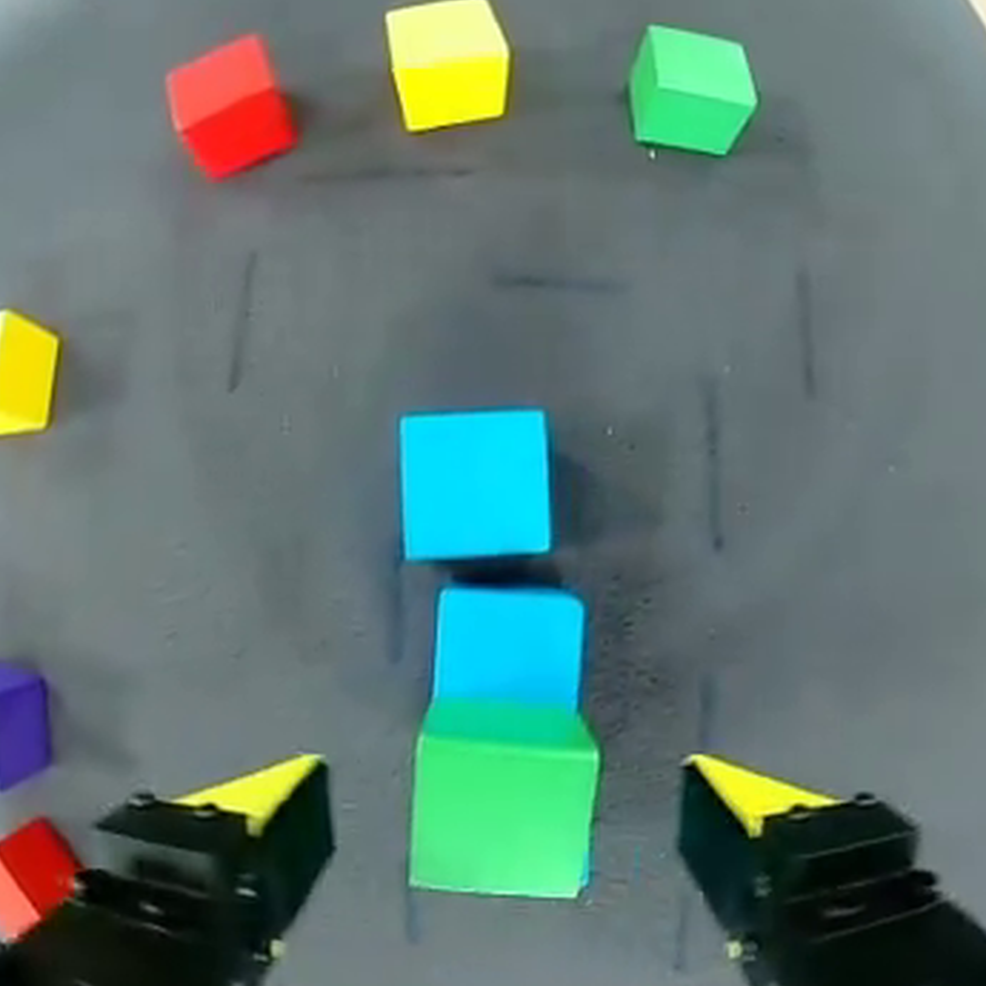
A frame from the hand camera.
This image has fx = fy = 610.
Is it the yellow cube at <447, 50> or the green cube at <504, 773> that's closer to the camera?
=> The green cube is closest.
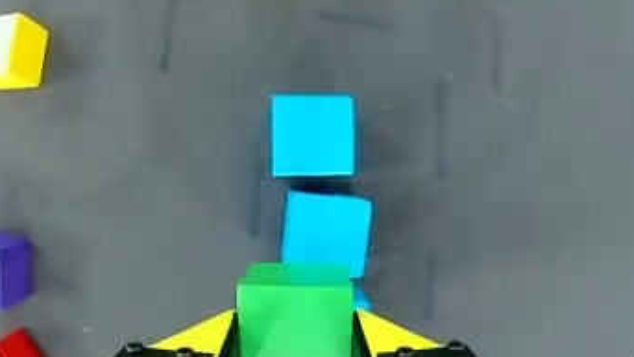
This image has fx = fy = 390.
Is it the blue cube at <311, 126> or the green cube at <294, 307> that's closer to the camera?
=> The green cube is closest.
